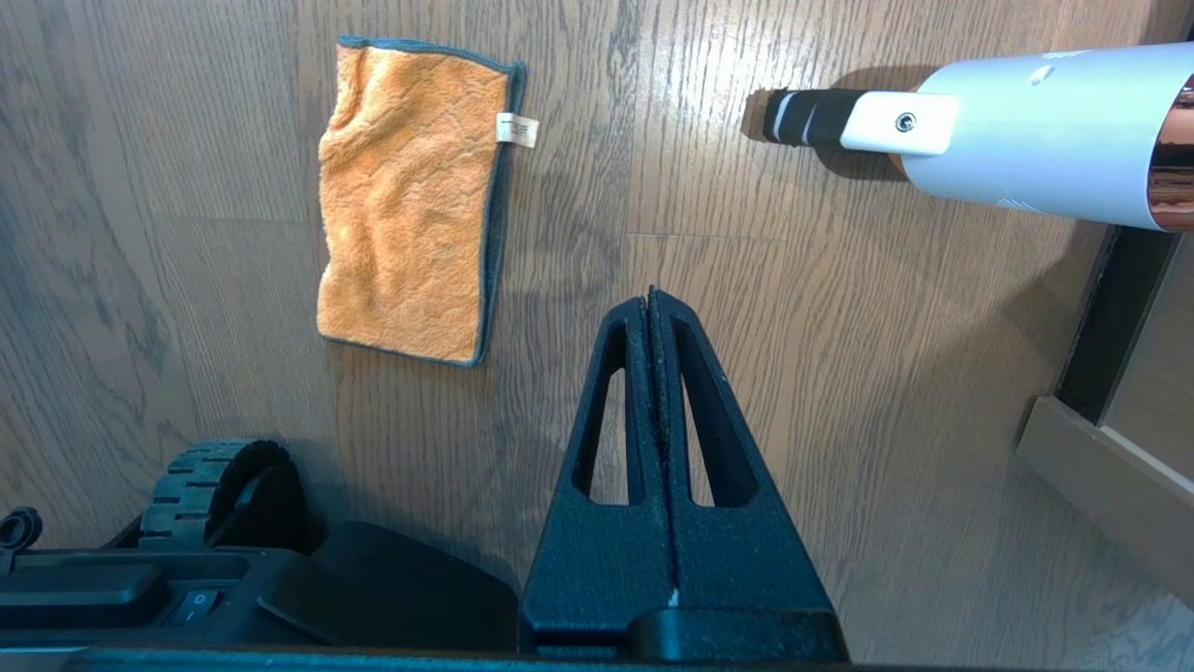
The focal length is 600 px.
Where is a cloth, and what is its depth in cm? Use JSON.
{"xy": [412, 155], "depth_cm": 44.3}
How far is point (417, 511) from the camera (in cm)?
57.2
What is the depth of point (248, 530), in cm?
48.1
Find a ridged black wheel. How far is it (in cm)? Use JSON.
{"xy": [213, 469], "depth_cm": 45.8}
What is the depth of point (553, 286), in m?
0.485
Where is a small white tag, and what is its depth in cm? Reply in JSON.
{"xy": [516, 127], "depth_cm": 43.4}
